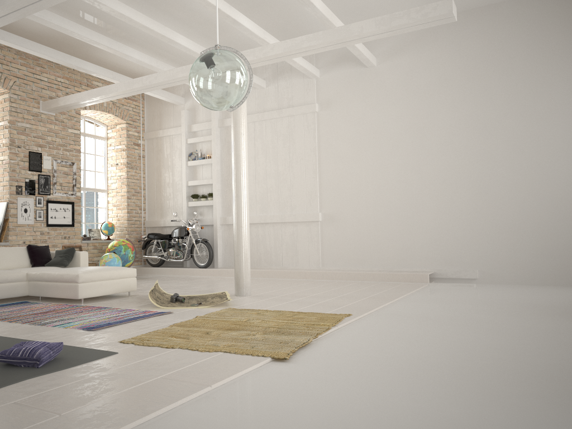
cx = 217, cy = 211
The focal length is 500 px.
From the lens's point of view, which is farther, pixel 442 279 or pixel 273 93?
pixel 273 93

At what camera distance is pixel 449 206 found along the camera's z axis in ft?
28.9

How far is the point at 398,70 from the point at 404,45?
0.47m

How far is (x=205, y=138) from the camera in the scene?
38.0 ft

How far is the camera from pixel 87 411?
2.49 metres

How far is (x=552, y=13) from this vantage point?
26.5ft

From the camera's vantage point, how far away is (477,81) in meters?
8.64

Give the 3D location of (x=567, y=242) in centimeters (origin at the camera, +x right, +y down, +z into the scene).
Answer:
(554, 48, 787)

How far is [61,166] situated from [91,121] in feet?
6.88

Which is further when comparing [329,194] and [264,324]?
[329,194]

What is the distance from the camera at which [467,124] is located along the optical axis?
8.71m

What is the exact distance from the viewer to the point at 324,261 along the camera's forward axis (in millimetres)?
10059

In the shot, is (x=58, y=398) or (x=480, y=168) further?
(x=480, y=168)

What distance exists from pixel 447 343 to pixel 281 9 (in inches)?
258

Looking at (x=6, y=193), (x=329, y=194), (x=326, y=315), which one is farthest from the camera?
(x=329, y=194)

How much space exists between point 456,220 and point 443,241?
0.43 m

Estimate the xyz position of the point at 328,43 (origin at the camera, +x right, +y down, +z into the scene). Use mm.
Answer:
(1522, -2316, 6839)

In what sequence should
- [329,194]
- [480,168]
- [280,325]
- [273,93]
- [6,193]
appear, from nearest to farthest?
[280,325], [480,168], [6,193], [329,194], [273,93]

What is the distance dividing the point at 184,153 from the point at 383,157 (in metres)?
4.62

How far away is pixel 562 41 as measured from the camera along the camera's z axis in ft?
26.2

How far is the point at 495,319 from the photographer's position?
5008mm

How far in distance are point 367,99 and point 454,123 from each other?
5.46ft

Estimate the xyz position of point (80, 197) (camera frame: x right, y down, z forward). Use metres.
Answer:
(-2.98, -0.32, 10.84)
